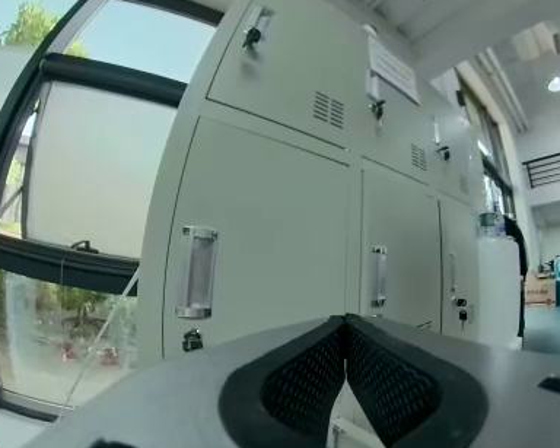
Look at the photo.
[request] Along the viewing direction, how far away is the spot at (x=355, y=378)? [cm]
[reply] ~9.1 cm
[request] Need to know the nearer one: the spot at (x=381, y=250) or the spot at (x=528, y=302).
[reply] The spot at (x=381, y=250)
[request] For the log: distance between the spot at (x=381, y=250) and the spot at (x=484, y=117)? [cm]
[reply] ~554.0 cm
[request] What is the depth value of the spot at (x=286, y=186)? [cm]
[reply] ~32.2 cm
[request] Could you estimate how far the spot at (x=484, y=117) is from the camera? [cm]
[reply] ~314.0 cm
